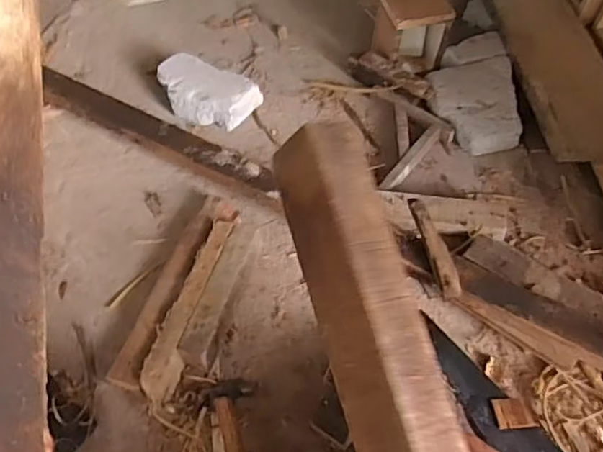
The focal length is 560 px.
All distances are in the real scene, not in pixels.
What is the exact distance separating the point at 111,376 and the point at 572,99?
1.04m

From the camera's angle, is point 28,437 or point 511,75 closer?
point 28,437

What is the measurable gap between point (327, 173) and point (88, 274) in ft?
2.36

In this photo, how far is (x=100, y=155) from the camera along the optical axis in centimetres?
114.3

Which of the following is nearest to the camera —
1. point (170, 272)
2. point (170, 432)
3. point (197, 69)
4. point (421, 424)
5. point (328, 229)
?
point (421, 424)

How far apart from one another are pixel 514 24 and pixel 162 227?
0.93 m

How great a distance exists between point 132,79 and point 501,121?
2.607 feet

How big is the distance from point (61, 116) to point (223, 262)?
22.64 inches

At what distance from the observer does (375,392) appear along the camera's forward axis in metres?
0.38

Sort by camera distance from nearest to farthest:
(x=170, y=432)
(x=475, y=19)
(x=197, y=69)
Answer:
(x=170, y=432), (x=197, y=69), (x=475, y=19)

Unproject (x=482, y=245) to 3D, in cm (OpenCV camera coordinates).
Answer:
(31.0, 3.4, 98.0)

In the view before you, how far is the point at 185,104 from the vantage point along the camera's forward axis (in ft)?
3.79

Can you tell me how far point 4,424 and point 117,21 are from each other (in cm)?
122.6

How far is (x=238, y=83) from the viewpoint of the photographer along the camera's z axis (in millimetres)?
1165

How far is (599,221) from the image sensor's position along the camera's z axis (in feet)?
3.43

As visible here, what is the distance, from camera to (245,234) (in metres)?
0.95

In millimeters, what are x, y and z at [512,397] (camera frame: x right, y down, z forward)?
(317, 259, 861)

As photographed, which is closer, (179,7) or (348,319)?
(348,319)

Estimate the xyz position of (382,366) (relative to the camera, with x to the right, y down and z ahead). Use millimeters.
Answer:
(54, 94, 378)

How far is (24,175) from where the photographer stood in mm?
375

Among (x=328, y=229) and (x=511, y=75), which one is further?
(x=511, y=75)

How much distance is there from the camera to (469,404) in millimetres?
854

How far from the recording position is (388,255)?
413 mm
